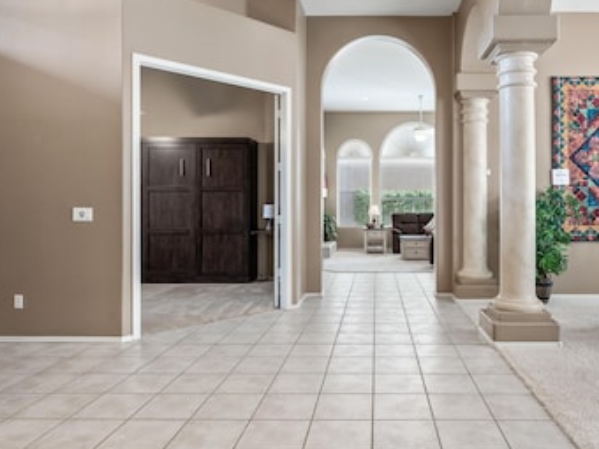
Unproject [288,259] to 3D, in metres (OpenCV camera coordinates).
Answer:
(-0.09, 0.40, 6.04)

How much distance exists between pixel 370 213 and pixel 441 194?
644 cm

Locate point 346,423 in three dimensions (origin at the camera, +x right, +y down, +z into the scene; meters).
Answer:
(0.27, 1.08, 2.84)

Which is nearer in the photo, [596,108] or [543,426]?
[543,426]

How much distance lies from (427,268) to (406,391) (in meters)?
6.40

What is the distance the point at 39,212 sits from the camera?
4.97 metres

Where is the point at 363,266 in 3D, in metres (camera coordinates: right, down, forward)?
(1.27, 0.80, 9.85)

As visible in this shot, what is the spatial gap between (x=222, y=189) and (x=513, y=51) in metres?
5.06

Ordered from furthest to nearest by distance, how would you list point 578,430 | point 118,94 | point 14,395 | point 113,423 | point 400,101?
point 400,101 → point 118,94 → point 14,395 → point 113,423 → point 578,430

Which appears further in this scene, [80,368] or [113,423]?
[80,368]

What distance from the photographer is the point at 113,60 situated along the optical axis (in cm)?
481

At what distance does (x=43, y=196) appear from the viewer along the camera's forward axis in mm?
4960

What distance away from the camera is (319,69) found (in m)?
6.72

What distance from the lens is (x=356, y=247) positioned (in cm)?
1346

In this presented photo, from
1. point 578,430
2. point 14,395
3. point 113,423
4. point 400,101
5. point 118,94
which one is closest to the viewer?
point 578,430

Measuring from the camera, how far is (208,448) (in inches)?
106

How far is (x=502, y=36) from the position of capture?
3944 mm

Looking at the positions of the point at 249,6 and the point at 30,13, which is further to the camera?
the point at 249,6

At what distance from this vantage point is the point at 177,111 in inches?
327

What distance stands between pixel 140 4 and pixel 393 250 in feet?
28.9

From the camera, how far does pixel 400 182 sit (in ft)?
43.3

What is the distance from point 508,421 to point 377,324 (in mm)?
2438

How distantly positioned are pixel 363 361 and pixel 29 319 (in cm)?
302
